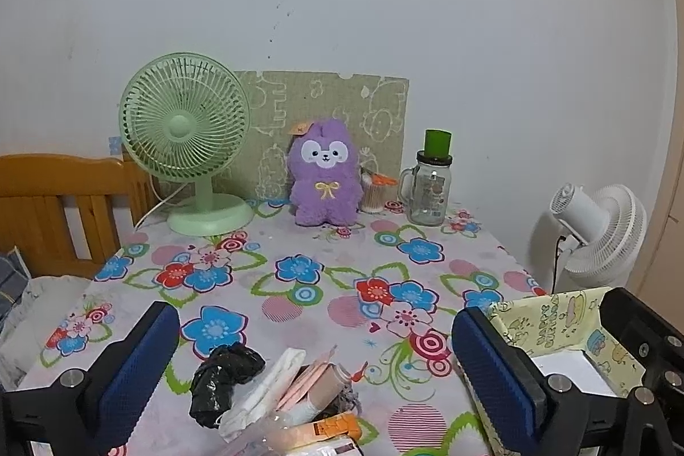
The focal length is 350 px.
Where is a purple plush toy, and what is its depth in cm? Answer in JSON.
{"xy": [326, 173], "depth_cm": 66.0}
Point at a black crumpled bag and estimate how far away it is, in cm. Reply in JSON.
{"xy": [220, 382], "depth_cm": 29.1}
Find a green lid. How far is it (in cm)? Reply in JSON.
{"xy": [437, 144], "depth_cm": 63.5}
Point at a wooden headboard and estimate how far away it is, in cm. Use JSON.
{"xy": [38, 201], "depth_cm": 72.5}
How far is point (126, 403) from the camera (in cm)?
6.9
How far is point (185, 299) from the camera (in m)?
0.442
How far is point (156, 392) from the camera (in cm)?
29.6
